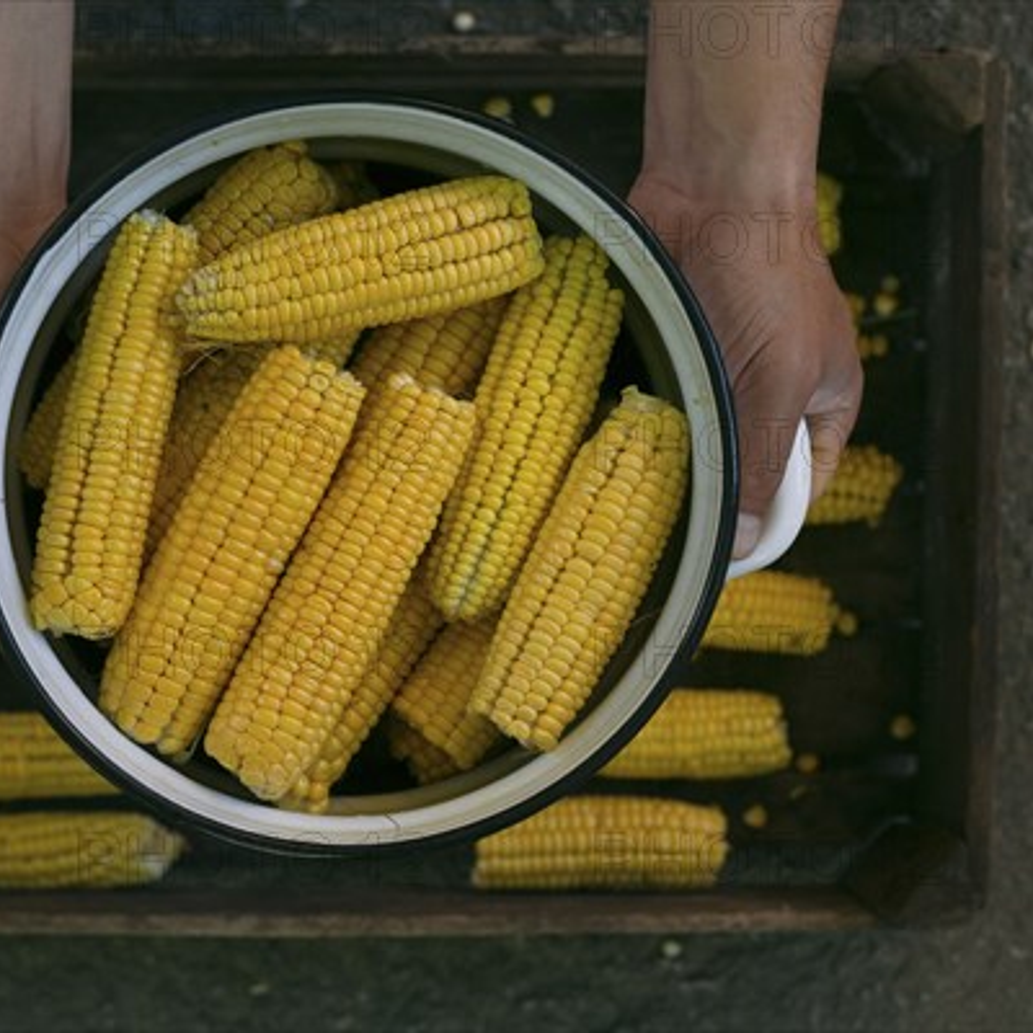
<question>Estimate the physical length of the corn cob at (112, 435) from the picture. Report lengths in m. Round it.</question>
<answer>At its longest, the corn cob at (112, 435) measures roughly 0.16 metres.</answer>
